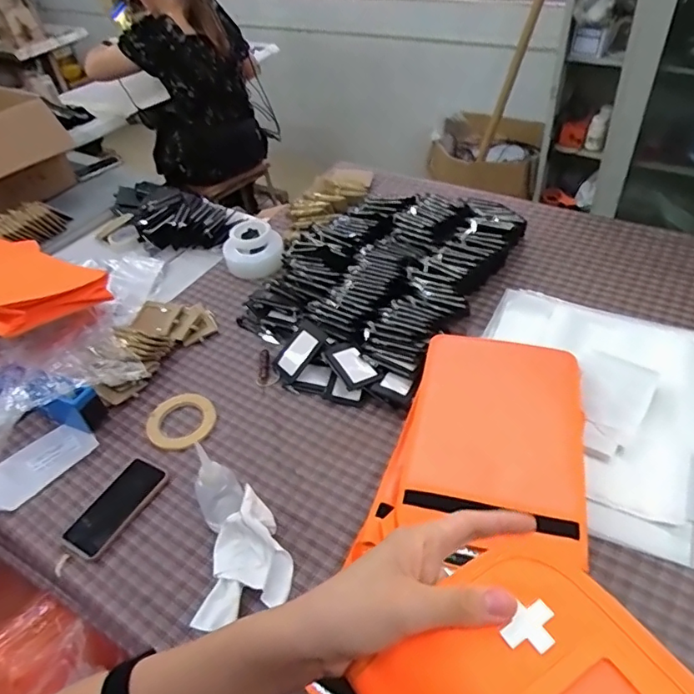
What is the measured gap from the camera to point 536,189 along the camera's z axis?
209.2 cm

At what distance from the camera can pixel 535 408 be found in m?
0.779

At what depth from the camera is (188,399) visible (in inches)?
37.64

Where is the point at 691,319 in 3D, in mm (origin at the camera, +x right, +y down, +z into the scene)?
(639, -52, 979)

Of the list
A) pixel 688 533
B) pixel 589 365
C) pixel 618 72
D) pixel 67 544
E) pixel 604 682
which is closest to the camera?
pixel 604 682

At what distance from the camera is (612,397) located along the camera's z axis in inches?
32.63

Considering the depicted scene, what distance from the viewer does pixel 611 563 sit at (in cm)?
68.3

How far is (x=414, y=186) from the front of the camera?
1.419 metres

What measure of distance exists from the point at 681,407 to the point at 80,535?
0.914 metres

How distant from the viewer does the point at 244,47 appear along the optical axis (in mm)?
1876

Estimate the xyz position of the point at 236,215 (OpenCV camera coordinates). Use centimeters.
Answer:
(-28.4, -33.7, 135.7)

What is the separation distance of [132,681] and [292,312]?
0.751m

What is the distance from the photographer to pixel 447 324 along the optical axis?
3.273 feet

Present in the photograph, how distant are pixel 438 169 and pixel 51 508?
73.91 inches

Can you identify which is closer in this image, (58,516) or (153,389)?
(58,516)

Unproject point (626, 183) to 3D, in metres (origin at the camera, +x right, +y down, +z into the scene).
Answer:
(1.030, -0.605, 1.951)

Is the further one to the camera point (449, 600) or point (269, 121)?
point (269, 121)

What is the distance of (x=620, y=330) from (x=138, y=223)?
112.2cm

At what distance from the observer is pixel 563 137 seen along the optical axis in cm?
198.0

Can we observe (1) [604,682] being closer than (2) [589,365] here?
Yes

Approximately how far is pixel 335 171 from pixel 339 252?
419 mm

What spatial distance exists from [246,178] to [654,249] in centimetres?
151.3

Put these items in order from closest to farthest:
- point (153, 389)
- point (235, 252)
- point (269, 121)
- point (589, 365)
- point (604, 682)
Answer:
1. point (604, 682)
2. point (589, 365)
3. point (153, 389)
4. point (235, 252)
5. point (269, 121)
